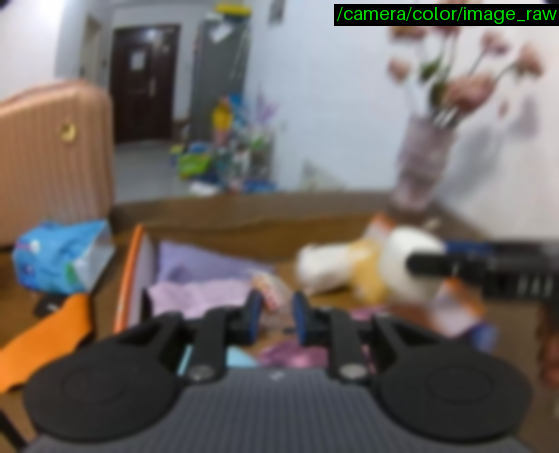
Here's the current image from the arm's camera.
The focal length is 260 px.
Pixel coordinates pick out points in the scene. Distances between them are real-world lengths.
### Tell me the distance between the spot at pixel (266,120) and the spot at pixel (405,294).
They're about 83.3 inches apart.

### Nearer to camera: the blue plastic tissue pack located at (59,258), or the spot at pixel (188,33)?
The blue plastic tissue pack located at (59,258), by the look of it.

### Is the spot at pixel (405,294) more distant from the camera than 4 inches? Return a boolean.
true

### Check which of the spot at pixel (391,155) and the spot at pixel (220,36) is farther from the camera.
Probably the spot at pixel (220,36).

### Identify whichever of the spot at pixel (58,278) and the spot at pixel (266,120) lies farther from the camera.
The spot at pixel (266,120) is more distant.

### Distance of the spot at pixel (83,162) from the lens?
About 11.0 inches from the camera.

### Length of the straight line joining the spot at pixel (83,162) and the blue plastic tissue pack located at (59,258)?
Around 5.5 inches.

